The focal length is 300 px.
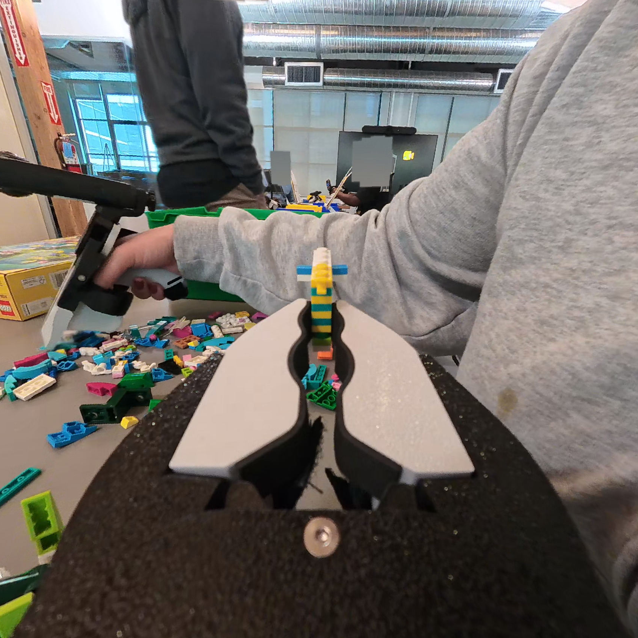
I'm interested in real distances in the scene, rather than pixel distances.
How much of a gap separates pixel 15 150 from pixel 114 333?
5.187 meters

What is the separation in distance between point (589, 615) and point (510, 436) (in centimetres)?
3.1

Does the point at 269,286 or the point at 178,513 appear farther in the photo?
the point at 269,286

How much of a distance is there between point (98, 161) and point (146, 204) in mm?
6168

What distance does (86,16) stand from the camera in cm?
349.8

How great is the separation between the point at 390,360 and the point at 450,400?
2.0 centimetres

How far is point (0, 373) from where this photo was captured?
0.276m

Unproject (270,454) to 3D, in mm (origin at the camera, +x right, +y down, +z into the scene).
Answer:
(-11, 30, 66)

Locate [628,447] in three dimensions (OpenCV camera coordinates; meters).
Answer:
(0.138, 0.058, 0.134)

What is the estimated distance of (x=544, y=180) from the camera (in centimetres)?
19.5

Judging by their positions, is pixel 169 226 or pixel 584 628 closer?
pixel 584 628

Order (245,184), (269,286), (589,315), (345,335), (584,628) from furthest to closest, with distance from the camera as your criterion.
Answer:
(245,184), (269,286), (589,315), (345,335), (584,628)

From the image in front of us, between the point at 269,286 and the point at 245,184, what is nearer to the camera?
the point at 269,286

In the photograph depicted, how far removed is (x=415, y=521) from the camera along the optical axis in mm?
51

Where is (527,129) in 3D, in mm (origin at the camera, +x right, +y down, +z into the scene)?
(145, -131, 214)

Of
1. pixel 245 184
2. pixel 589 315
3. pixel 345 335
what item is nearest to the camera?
pixel 345 335

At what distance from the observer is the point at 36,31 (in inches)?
99.78

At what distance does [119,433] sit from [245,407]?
0.649ft

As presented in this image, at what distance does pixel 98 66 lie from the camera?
443.0cm

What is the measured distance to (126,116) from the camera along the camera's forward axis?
4928 millimetres

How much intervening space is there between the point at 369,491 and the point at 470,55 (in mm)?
5778

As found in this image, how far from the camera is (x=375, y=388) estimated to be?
0.082 m

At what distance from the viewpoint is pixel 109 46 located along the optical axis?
4073 mm
